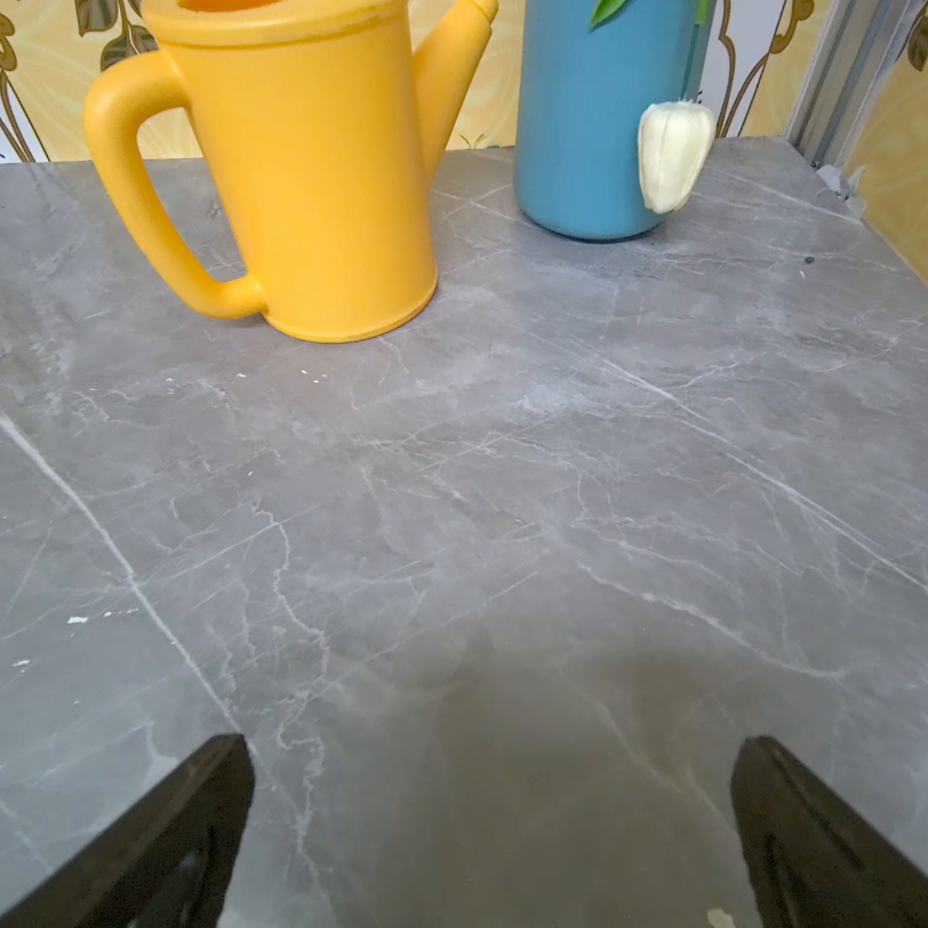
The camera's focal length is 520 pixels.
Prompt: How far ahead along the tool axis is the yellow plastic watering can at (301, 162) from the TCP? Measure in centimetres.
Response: roughly 16.3 centimetres

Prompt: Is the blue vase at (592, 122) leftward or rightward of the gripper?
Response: right

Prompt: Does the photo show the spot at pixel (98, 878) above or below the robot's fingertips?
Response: below

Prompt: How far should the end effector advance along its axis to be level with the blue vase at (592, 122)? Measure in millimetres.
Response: roughly 238 millimetres

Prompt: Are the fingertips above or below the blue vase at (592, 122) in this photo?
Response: below

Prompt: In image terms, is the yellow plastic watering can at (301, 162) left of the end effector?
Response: yep

